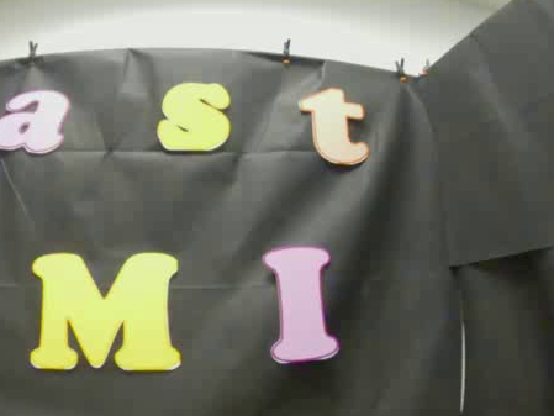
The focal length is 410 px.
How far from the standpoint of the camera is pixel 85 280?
0.814m

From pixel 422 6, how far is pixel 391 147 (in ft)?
3.225

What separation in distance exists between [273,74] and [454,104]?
1.784 ft

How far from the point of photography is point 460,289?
943 mm

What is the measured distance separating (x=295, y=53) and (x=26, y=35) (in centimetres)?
92.8

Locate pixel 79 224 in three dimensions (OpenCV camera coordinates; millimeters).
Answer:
(-466, 27, 854)

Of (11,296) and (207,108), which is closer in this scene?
(11,296)

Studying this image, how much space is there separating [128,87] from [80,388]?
2.948 feet

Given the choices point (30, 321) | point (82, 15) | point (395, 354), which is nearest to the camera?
point (30, 321)

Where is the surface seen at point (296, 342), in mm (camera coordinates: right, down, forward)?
(47, 347, 851)

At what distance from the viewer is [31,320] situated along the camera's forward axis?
733 mm

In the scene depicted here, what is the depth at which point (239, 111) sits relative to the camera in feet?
3.542

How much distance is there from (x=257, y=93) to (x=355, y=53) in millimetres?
445

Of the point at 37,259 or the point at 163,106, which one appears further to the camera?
the point at 163,106

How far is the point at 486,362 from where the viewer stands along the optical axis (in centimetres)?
79.1

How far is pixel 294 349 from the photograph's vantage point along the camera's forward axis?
0.844m

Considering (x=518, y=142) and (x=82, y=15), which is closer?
(x=518, y=142)

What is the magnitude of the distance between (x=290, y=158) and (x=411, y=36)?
36.30 inches

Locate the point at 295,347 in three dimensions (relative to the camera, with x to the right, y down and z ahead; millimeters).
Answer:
(44, 359, 846)

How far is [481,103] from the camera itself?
926 mm

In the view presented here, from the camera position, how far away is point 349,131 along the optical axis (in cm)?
111.9

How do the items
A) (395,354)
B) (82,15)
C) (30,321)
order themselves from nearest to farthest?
(30,321) → (395,354) → (82,15)

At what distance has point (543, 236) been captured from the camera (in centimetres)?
69.8
